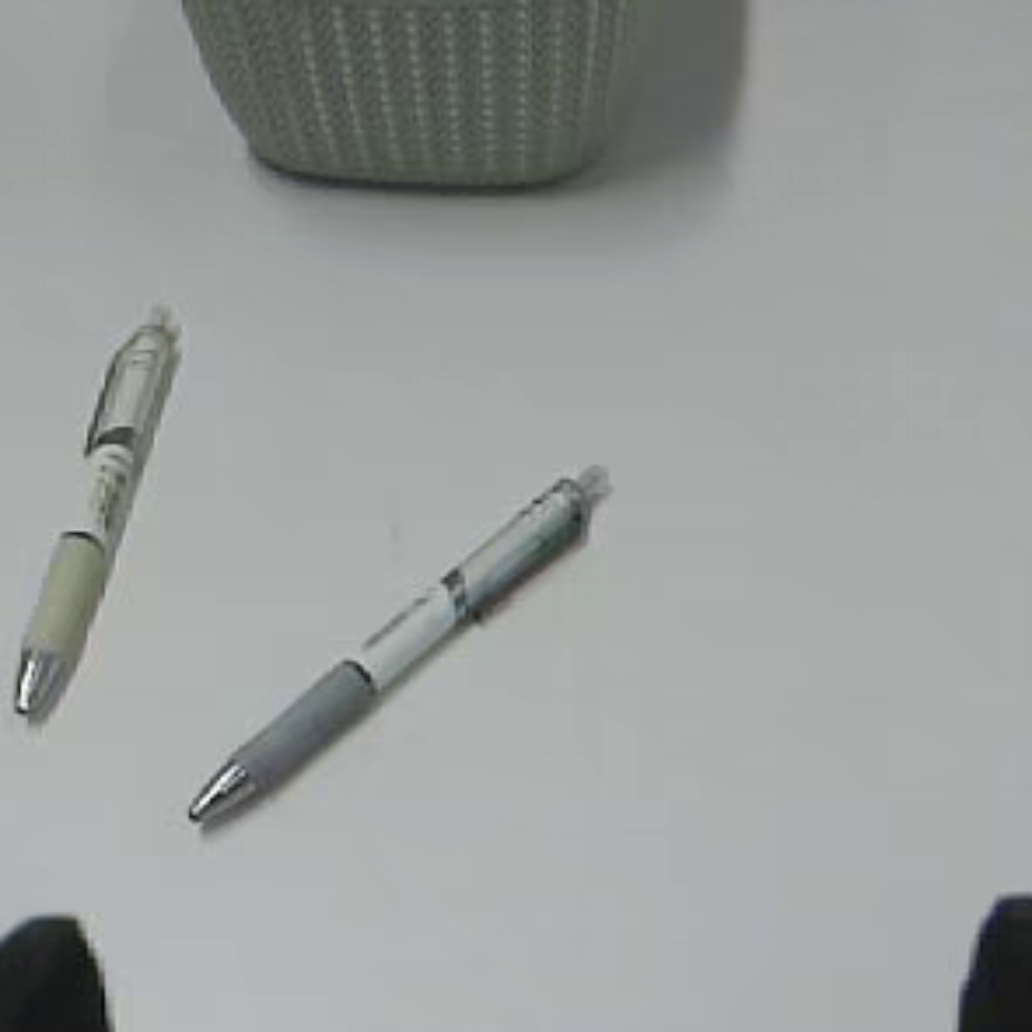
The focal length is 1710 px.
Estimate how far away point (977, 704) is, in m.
0.410
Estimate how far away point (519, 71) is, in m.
0.491
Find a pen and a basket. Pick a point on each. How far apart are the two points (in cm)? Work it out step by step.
Pen: pixel (547, 526), depth ≈ 43.8 cm
Basket: pixel (386, 43), depth ≈ 48.4 cm
Offset in the image plane ≈ 14.7 cm
Depth offset = 48.4 - 43.8 = 4.6 cm
Distance = √(offset in the image plane² + depth offset²) = √(14.7² + 4.6²) = 15.4 cm
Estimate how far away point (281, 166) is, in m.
0.537
